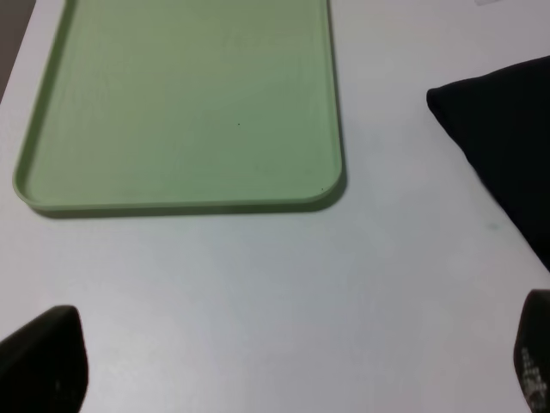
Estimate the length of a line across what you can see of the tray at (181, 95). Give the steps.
Actual span ≈ 26.8 cm
Opposite edges: (33, 108), (338, 108)
Span in the image = 338 − 33 = 305 px
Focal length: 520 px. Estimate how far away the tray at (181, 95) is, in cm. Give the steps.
Depth = focal length × actual span / span in the image = 520 × 26.8 / 305 = 45.7 cm
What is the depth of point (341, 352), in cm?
35.2
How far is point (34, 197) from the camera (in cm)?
42.3
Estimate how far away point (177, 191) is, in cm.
42.1
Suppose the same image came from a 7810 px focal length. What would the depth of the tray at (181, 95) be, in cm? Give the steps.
Depth = focal length × actual span / span in the image = 7810 × 26.8 / 305 = 686.3 cm
